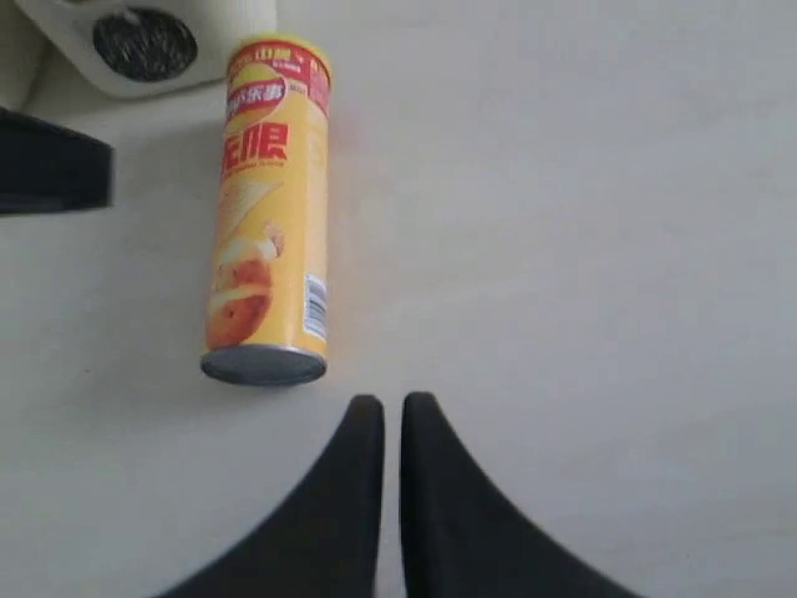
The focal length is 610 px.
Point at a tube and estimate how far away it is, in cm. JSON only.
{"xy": [268, 248], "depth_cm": 33.1}
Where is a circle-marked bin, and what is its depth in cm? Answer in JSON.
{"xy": [150, 49], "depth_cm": 43.1}
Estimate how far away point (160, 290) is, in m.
0.408
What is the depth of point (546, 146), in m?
0.408
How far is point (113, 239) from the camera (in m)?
0.431
